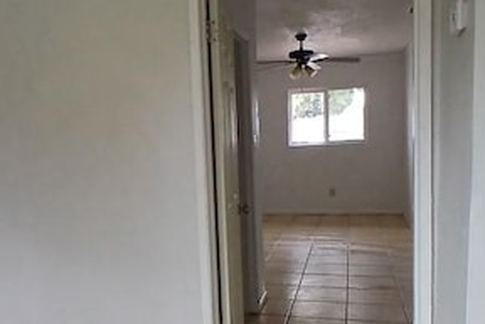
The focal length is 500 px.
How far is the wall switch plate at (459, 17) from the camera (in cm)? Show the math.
Edges: (459, 0), (458, 35)
Real size ≈ 10.5 cm
Size in the image = √((459 - 458)² + (35 - 0)²) = 35 px
Depth = focal length · real size / size in the image = 500 · 10.5 / 35 = 150.0 cm
